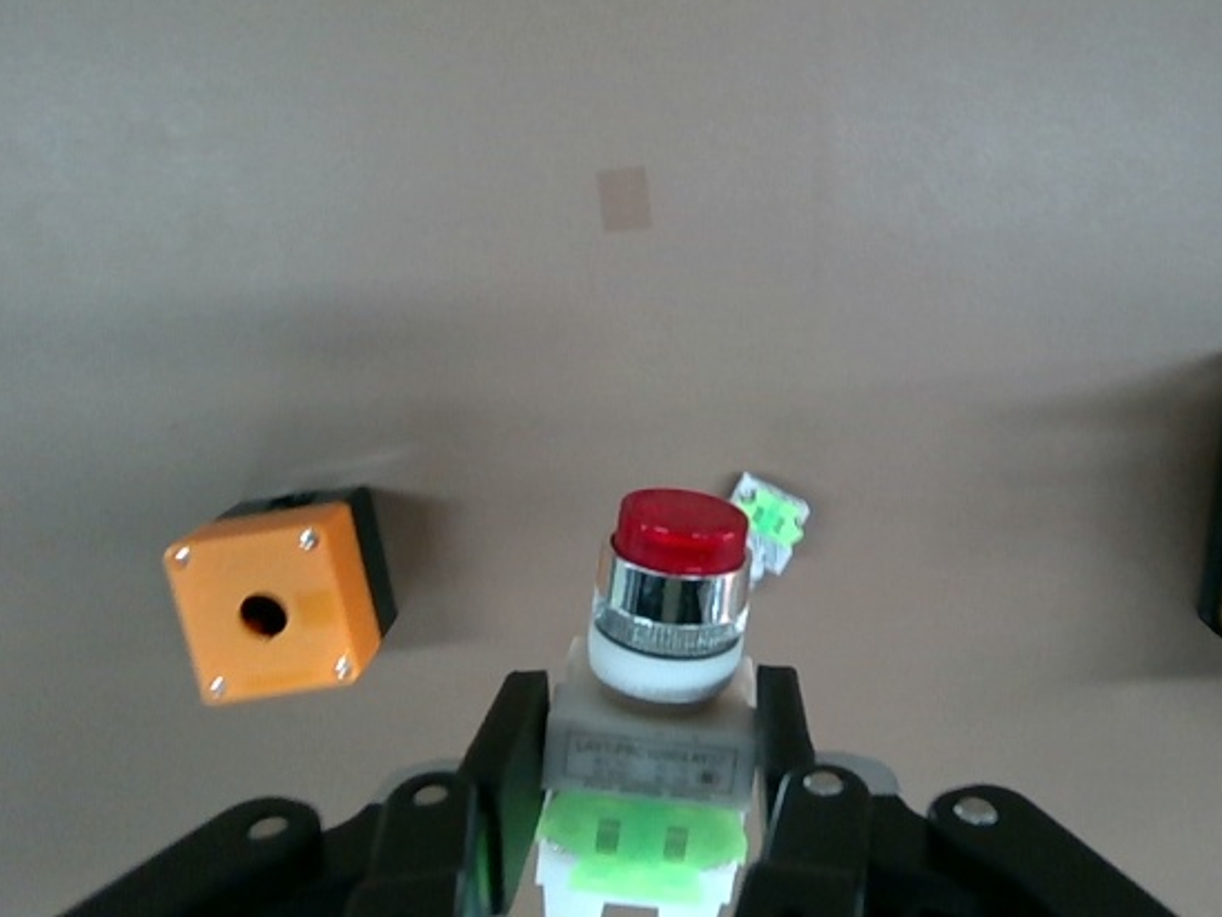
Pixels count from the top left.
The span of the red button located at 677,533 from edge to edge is 0.8in.
